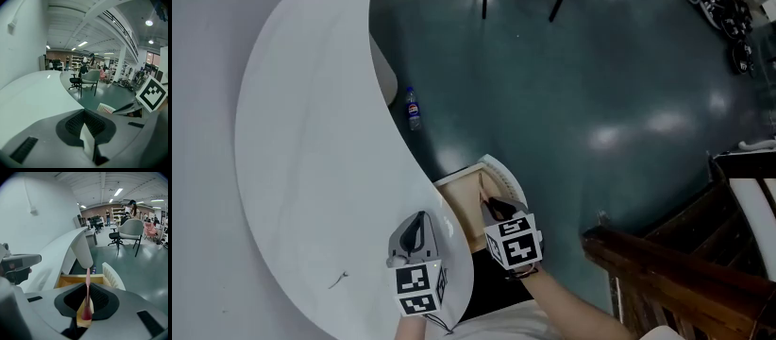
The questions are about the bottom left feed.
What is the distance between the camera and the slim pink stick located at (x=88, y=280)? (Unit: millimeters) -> 116 millimeters
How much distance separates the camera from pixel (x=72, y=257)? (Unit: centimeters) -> 117.0 centimeters
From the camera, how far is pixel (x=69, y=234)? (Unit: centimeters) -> 60.3 centimeters
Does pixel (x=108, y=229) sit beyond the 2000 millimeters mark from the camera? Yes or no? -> yes
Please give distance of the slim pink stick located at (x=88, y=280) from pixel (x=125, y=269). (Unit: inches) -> 38.5 inches
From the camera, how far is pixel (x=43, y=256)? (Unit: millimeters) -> 310 millimeters
